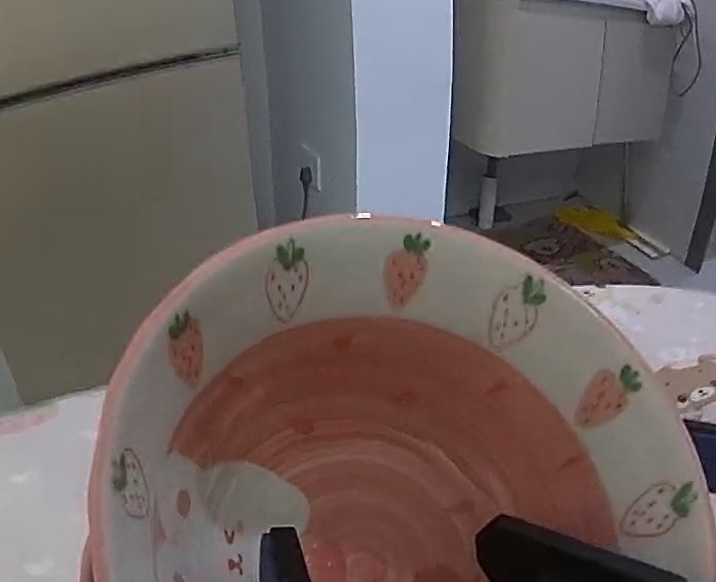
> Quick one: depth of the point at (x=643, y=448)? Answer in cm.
12.7 centimetres
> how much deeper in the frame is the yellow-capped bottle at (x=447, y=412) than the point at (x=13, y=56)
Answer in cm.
not in the image
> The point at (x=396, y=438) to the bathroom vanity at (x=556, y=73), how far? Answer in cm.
146.8 centimetres
